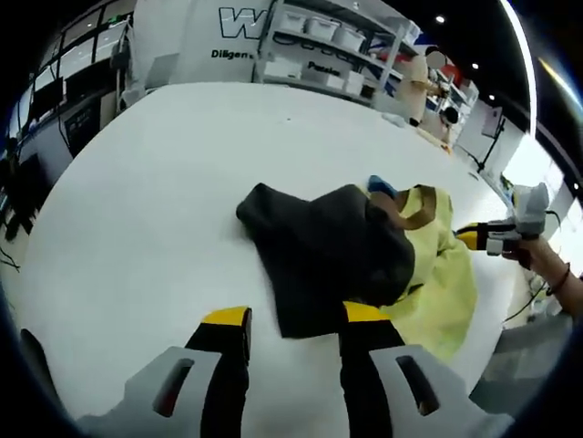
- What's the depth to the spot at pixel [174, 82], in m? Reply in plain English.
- It's 1.555 m away.
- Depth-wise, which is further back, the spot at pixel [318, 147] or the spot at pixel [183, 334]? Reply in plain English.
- I think the spot at pixel [318, 147].
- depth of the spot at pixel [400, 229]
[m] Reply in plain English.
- The depth is 0.154 m.
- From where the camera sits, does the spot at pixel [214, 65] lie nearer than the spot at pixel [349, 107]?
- no
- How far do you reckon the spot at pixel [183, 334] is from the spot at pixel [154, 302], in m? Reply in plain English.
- Estimated: 0.033 m.
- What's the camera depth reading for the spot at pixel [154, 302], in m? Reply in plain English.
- Close to 0.103 m.
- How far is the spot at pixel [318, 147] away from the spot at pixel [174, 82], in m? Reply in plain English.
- Straight line: 2.473 m.
